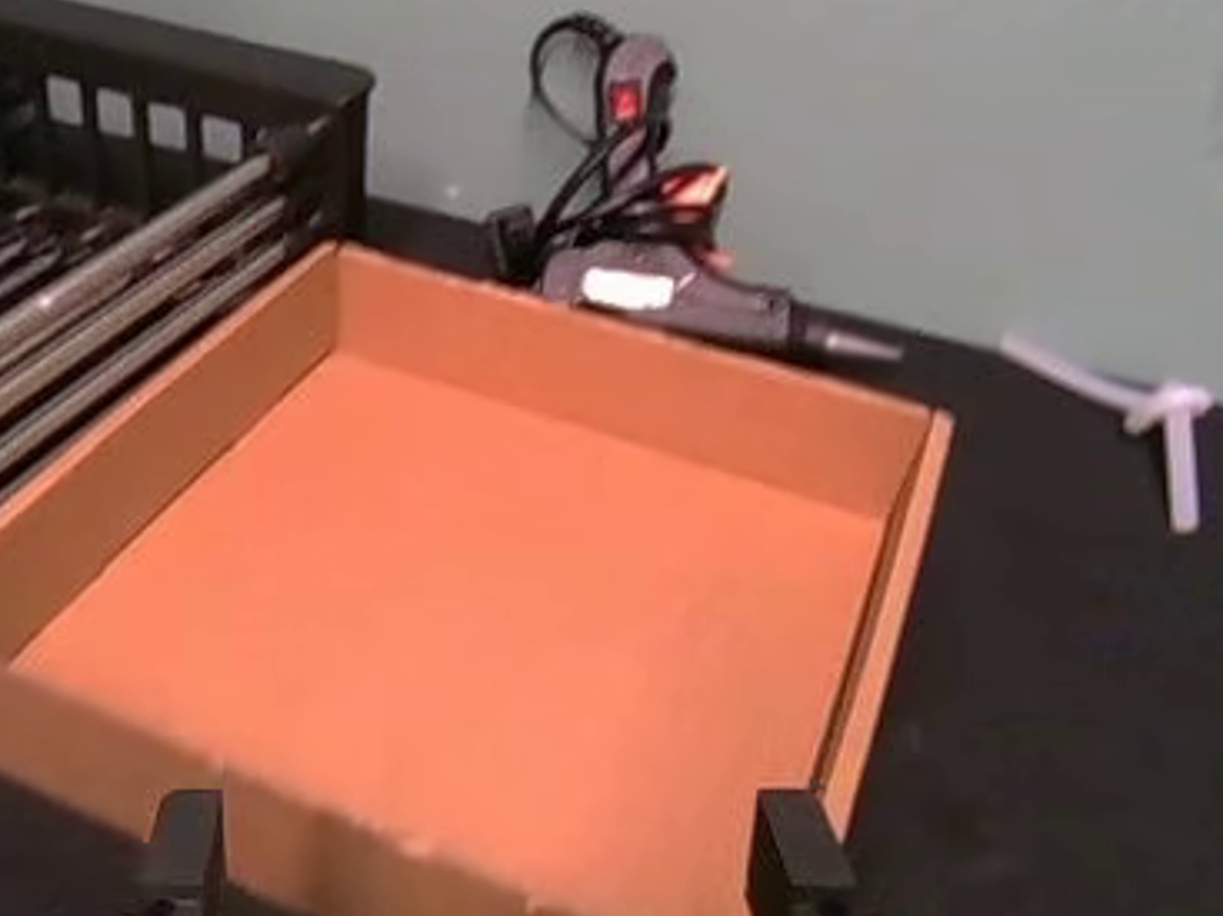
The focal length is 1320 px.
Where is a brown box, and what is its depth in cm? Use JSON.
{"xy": [484, 581], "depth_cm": 35.8}
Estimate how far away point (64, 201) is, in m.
0.492
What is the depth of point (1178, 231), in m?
0.425
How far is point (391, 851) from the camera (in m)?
0.246
